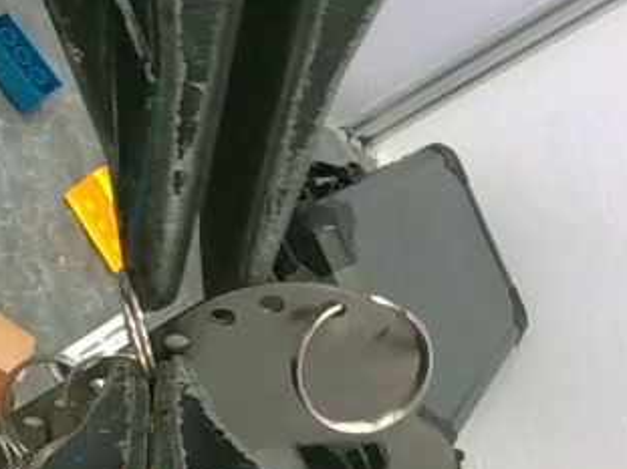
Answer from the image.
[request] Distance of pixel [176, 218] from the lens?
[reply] around 13.0 cm
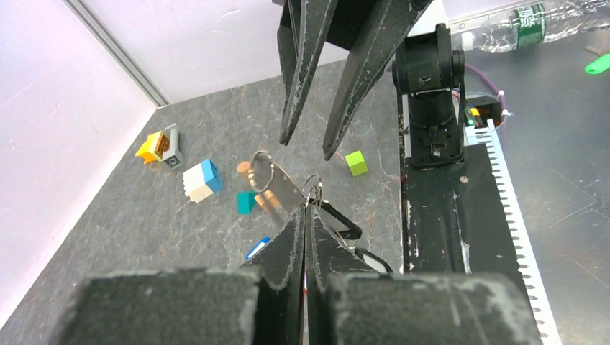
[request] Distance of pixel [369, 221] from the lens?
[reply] around 42.5 cm
